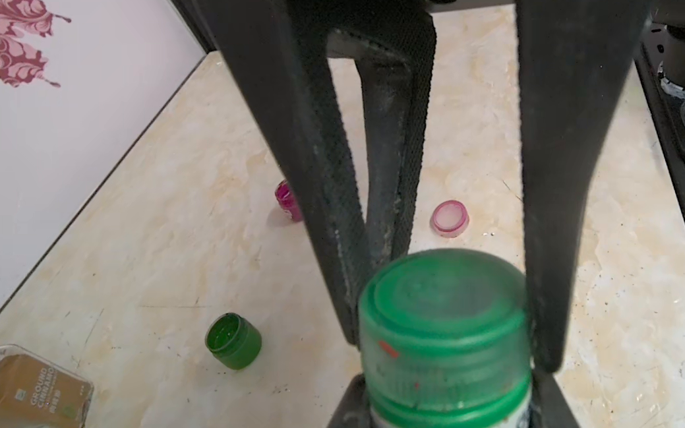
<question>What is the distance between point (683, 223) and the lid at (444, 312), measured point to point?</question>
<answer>About 34.6 cm</answer>
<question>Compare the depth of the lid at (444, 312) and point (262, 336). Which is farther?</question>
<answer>Point (262, 336)</answer>
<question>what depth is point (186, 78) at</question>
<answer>About 87.9 cm</answer>
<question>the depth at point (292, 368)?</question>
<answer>About 39.7 cm</answer>
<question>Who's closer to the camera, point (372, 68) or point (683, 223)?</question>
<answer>Point (372, 68)</answer>
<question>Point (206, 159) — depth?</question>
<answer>About 64.5 cm</answer>
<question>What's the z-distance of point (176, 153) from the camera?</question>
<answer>About 68.5 cm</answer>
